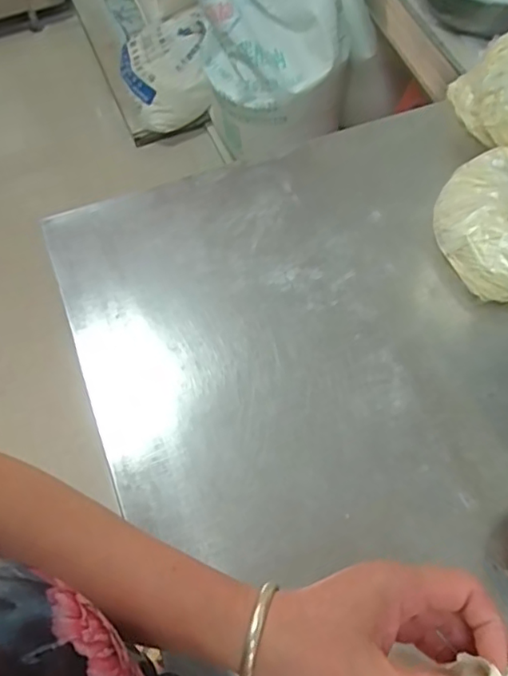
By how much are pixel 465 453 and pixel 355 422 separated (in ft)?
0.395

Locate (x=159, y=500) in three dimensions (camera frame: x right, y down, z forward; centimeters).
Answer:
(-9.8, 16.9, 58.8)

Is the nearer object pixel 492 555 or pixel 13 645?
pixel 13 645

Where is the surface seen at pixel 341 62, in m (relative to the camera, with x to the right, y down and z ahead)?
(0.211, -0.660, 1.460)

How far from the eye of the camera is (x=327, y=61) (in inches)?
56.59

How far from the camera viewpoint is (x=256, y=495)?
0.595m

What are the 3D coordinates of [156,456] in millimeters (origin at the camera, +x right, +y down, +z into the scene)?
(-103, 128, 610)

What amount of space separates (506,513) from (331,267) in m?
0.347

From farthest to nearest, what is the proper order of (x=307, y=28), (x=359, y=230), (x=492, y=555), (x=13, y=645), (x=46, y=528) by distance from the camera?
(x=307, y=28) → (x=359, y=230) → (x=492, y=555) → (x=46, y=528) → (x=13, y=645)

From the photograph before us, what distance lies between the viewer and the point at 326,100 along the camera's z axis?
4.963 feet

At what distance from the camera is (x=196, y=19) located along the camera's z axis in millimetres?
1838

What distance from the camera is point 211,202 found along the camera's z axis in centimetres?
79.8

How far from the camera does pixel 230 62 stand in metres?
1.511

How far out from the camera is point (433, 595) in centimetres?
27.3

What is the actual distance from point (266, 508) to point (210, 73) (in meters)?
1.330

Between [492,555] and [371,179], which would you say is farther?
[371,179]

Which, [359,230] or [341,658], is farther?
[359,230]

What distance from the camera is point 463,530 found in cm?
56.3

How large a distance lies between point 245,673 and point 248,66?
145.8 cm

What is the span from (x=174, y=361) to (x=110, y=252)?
0.644 feet

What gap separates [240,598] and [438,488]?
1.198 ft

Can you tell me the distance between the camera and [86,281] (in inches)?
29.26

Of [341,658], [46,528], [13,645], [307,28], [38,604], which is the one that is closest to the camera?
[13,645]
